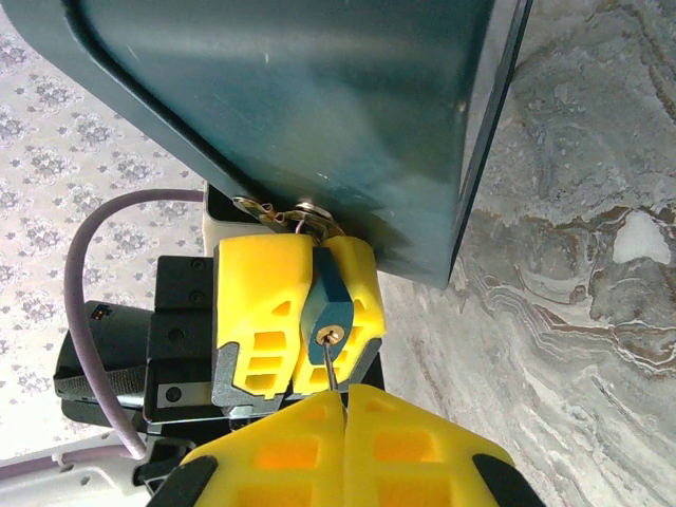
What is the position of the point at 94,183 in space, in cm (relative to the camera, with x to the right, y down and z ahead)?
(-40.0, -11.6, 66.9)

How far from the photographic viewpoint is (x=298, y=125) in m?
0.072

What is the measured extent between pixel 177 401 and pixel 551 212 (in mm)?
177

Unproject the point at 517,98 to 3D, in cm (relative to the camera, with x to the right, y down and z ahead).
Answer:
(9.0, -7.9, 20.9)

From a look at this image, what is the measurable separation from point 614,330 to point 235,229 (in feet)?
0.525

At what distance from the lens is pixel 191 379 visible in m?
0.170

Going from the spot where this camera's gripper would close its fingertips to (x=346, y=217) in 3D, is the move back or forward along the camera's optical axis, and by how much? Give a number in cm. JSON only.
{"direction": "forward", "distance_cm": 2.6}

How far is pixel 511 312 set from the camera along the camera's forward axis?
20.7 centimetres

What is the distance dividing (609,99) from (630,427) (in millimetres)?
115

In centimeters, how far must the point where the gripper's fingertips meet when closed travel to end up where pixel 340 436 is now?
2.5

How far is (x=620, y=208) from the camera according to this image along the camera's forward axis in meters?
0.143

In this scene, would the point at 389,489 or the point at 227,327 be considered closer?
the point at 389,489

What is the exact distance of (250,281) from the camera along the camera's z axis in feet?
0.385

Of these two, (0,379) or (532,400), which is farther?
(0,379)

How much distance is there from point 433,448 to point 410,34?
6.1 cm

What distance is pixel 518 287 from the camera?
0.665 ft

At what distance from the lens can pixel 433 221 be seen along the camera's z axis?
0.104m

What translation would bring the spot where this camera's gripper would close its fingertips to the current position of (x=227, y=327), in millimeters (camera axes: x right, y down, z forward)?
(-33, -14, 25)

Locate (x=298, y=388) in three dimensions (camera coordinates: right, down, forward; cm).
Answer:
(-1.5, 4.8, 14.7)

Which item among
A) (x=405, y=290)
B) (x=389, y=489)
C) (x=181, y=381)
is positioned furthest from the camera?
(x=405, y=290)

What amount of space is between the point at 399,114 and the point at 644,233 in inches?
4.66

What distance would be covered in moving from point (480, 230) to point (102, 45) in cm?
21.5

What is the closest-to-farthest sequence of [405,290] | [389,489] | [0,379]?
[389,489]
[405,290]
[0,379]

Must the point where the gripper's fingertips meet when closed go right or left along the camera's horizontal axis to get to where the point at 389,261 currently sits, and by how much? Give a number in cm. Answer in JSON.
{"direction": "right", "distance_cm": 1.9}

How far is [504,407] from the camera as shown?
0.210 metres

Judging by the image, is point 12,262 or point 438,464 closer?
point 438,464

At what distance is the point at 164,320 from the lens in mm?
171
